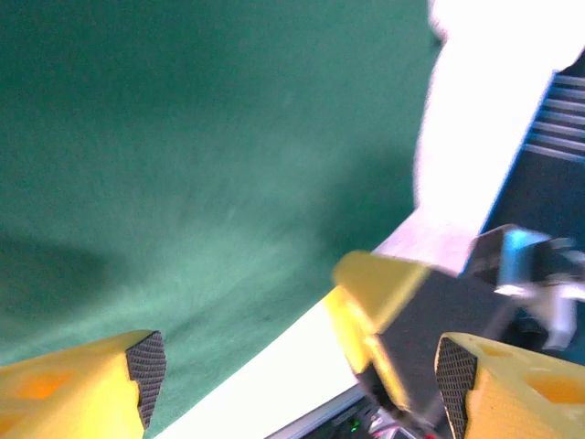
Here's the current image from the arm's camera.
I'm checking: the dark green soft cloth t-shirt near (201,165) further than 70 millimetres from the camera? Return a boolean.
True
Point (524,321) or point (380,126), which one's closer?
Point (524,321)
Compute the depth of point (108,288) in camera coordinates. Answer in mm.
115 millimetres
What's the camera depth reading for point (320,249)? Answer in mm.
186 millimetres
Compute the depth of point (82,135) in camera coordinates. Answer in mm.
92 millimetres
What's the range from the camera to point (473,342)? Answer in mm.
81 millimetres
